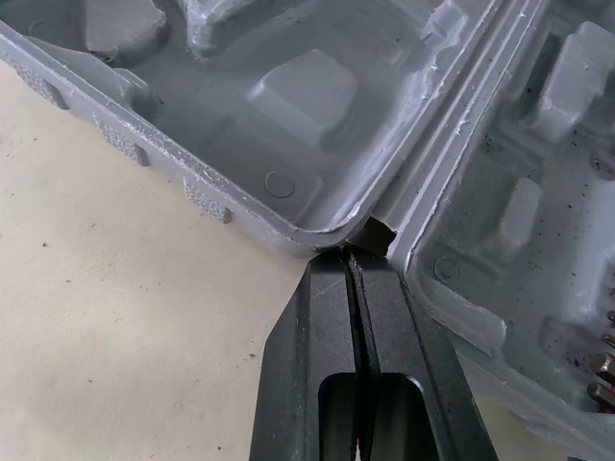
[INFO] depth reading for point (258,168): 4.3 inches.
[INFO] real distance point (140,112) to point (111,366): 2.5 inches.
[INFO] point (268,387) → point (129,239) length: 2.3 inches.
